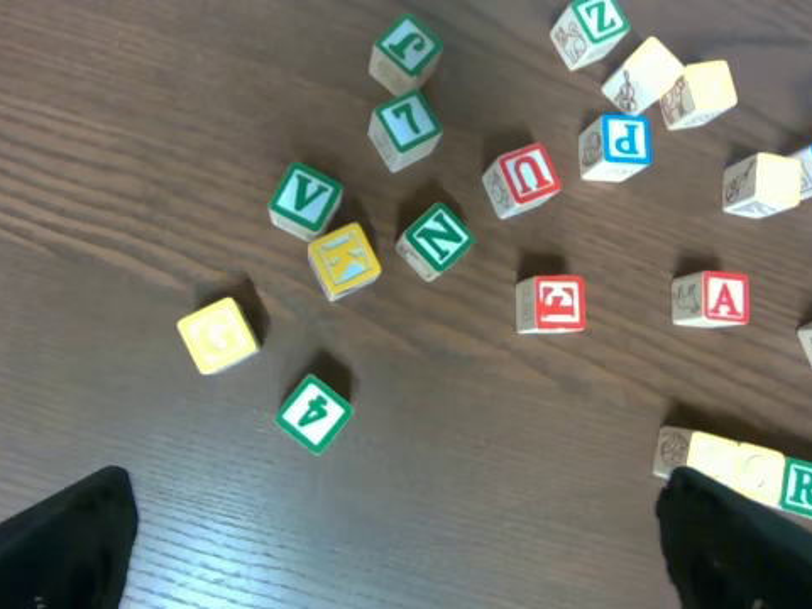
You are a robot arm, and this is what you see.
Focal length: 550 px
Prompt: Which way to the yellow-edged block at pixel 222,340 from the tool tip, left or right?
Response: Left, I think.

